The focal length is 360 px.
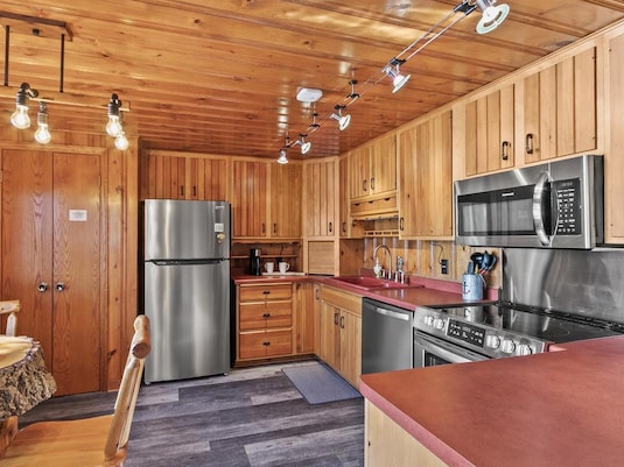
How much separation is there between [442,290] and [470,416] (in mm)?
2342

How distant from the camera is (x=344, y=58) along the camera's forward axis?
6.42ft

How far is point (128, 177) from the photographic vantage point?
10.8 ft

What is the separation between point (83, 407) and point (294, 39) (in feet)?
10.5

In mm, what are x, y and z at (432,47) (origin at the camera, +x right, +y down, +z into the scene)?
(606, -952, 1880)

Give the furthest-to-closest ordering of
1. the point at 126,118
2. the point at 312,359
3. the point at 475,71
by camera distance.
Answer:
the point at 312,359, the point at 126,118, the point at 475,71

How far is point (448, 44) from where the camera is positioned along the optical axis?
1858mm

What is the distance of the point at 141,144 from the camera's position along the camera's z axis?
3.61 metres

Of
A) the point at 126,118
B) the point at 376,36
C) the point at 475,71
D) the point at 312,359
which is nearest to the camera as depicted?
the point at 376,36

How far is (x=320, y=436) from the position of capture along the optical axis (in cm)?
256

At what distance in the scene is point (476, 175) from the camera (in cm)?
246

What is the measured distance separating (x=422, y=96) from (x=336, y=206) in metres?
1.83

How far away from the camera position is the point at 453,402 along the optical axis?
941mm

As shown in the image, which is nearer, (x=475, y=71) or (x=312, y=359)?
(x=475, y=71)

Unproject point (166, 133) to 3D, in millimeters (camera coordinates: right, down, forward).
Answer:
(-1357, -931, 3264)

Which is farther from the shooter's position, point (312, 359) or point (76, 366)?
point (312, 359)

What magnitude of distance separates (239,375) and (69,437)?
215 cm

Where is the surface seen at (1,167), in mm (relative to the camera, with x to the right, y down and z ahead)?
(-2647, -567, 2910)

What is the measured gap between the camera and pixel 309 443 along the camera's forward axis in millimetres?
2467

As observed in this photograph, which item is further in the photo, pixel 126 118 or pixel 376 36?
pixel 126 118

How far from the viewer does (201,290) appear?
3517mm

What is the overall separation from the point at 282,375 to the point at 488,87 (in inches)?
119

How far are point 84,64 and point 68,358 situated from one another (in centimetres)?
252
